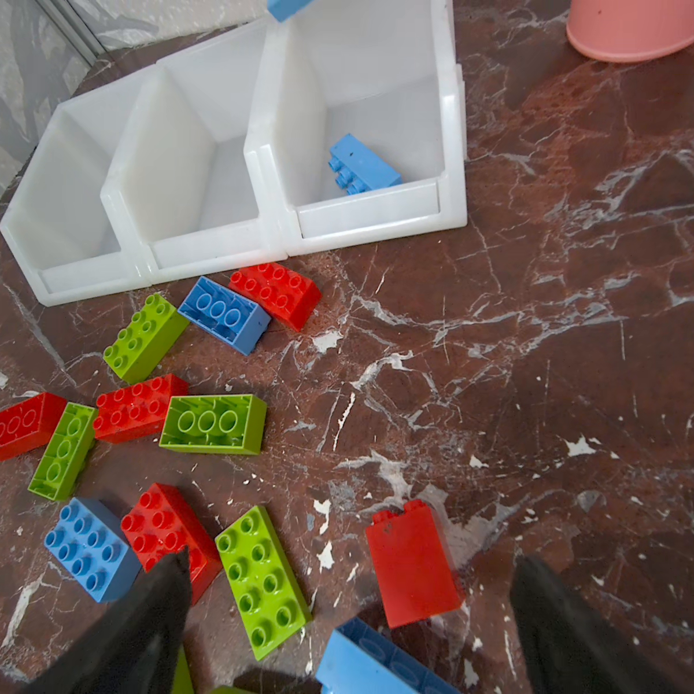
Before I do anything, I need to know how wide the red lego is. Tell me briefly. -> Looks like 3.2 centimetres.
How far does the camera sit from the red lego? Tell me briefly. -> It's 17.2 centimetres away.
